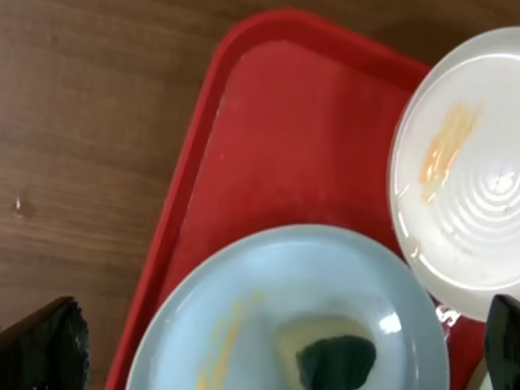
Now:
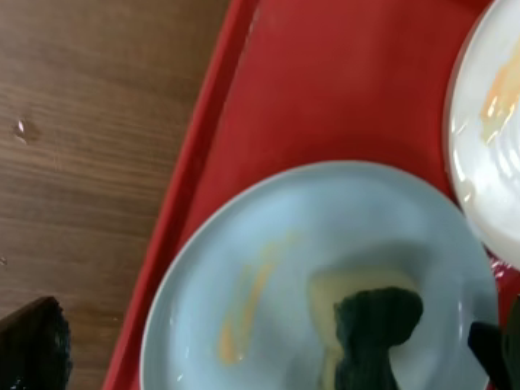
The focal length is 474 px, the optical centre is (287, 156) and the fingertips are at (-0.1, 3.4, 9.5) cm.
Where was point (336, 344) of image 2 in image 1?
out of view
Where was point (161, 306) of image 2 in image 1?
[142, 361]
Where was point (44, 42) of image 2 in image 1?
[40, 132]
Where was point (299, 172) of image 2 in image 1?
[264, 235]
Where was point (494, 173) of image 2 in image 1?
[436, 230]
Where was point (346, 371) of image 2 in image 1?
out of view
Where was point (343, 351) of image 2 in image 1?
out of view
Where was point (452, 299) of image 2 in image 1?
[402, 346]
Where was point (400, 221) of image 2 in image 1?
[353, 277]
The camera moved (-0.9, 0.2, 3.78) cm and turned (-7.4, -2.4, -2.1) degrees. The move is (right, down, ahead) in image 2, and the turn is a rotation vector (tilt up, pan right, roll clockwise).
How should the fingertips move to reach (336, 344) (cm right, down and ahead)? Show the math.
Match in image 1: out of view, so can't triangulate
Depth by eye ≈ 23.1 cm
Right of the camera = (x - centre x) * depth / focal length = (336 - 287) * 23.1 / 474 = 2.4 cm
Down from the camera = (y - centre y) * depth / focal length = (344 - 156) * 23.1 / 474 = 9.2 cm
Offset = (right, down, depth) - fingertips = (2.4, 9.2, 23.1) - (-0.1, 3.4, 9.5) = (2.5, 5.8, 13.6) cm
Between the fingers? no
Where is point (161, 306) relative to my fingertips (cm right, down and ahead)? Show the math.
Match in image 1: (142, 361)
Lens distortion: small, but the point shifts too little to triangulate reliably
Depth by eye ≈ 21.5 cm
Right of the camera = (x - centre x) * depth / focal length = (161 - 287) * 21.5 / 474 = -5.7 cm
Down from the camera = (y - centre y) * depth / focal length = (306 - 156) * 21.5 / 474 = 6.8 cm
Offset = (right, down, depth) - fingertips = (-5.7, 6.8, 21.5) - (-0.1, 3.4, 9.5) = (-5.6, 3.4, 12.0) cm
Between the fingers? no
